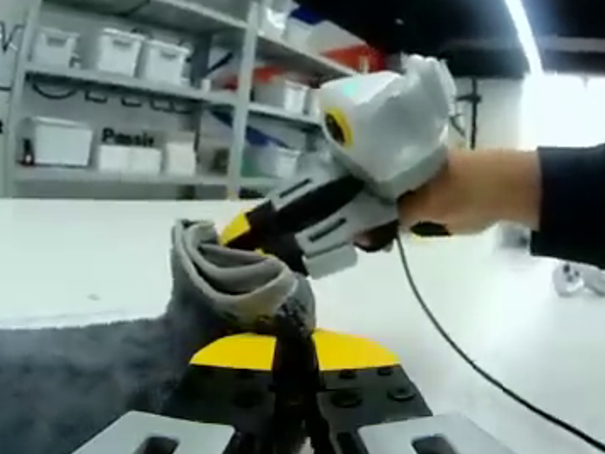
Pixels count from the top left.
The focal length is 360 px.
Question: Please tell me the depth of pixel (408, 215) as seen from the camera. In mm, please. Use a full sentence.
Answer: The distance from the camera to pixel (408, 215) is 250 mm.

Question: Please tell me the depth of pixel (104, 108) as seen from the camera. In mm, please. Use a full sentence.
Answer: The distance from the camera to pixel (104, 108) is 2236 mm.

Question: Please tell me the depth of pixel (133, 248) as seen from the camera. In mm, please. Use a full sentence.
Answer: The distance from the camera to pixel (133, 248) is 529 mm.

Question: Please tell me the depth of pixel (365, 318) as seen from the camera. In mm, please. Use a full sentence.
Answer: The distance from the camera to pixel (365, 318) is 401 mm.

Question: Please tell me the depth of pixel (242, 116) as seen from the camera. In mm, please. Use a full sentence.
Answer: The distance from the camera to pixel (242, 116) is 2415 mm.

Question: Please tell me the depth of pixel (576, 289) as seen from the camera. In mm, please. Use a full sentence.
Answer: The distance from the camera to pixel (576, 289) is 460 mm.

